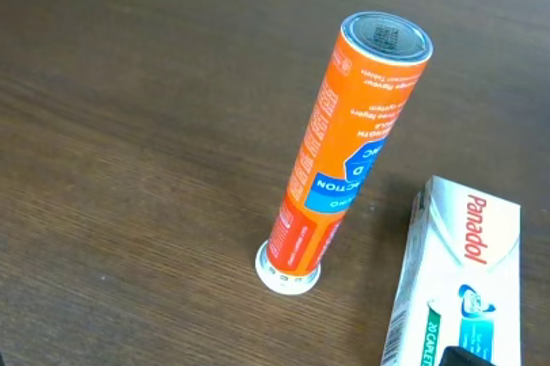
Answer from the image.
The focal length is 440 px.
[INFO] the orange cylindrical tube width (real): 27 mm
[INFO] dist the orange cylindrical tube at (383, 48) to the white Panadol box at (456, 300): 133 mm
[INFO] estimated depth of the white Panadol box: 207 mm
